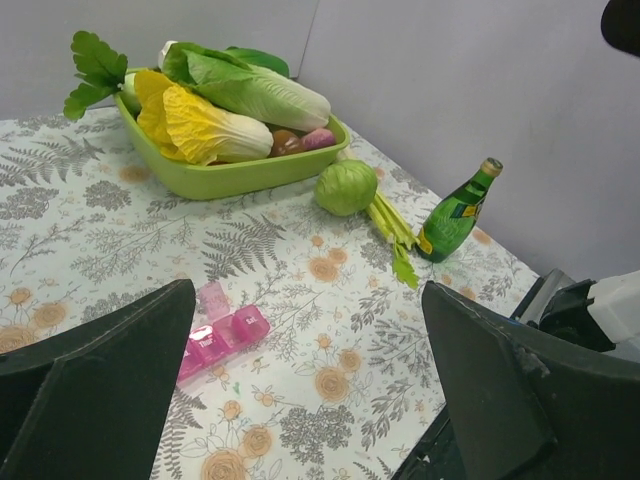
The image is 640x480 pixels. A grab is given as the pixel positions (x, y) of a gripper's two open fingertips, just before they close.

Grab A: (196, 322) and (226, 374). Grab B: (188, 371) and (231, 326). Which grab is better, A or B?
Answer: A

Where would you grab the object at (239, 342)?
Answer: [[208, 320], [235, 363]]

